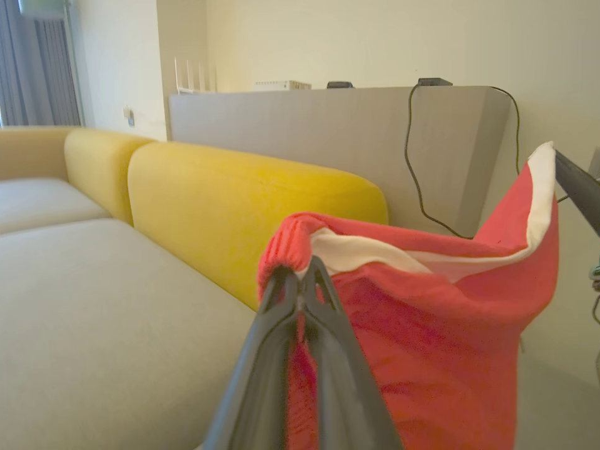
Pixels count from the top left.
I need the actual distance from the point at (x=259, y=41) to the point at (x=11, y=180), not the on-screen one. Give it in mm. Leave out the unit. 1985
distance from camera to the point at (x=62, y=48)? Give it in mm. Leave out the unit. 2747
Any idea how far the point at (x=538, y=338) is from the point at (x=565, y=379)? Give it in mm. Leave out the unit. 367
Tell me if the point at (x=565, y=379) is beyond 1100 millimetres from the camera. nope
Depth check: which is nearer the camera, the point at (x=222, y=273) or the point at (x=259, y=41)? point at (x=222, y=273)
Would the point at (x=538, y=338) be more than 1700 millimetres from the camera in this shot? nope
